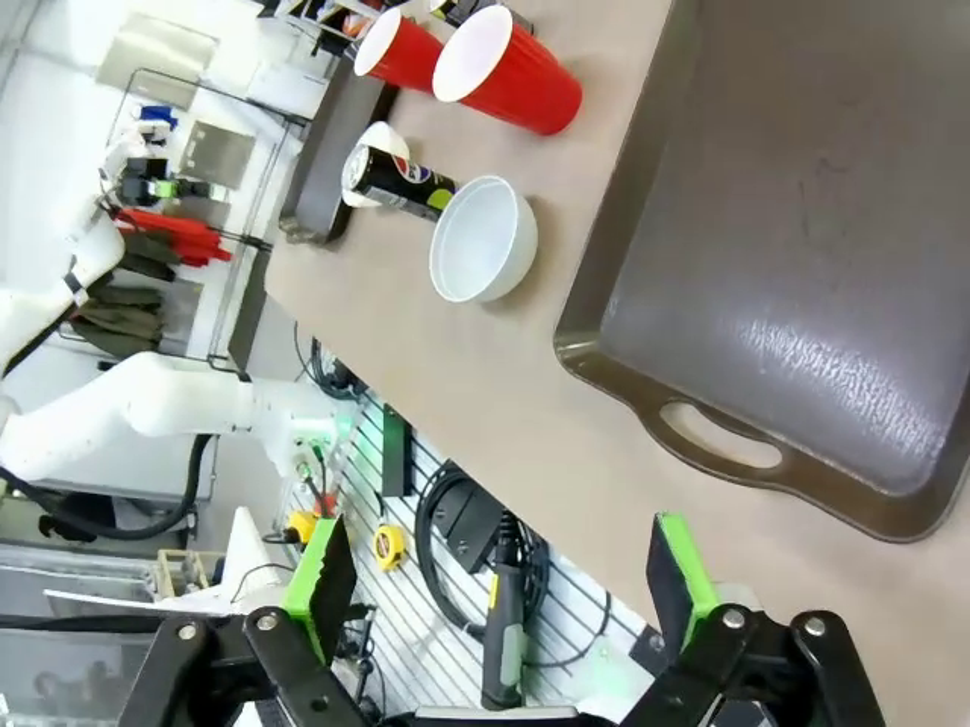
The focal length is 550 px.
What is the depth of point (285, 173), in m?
3.752
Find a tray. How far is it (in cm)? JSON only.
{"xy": [773, 279], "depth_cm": 30.0}
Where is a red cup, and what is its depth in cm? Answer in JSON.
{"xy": [493, 68], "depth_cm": 37.9}
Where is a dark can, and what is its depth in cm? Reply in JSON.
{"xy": [385, 177], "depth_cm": 51.5}
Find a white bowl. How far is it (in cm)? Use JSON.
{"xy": [487, 234], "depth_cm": 51.3}
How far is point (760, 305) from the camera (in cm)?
30.5
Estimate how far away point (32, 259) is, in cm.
292.9
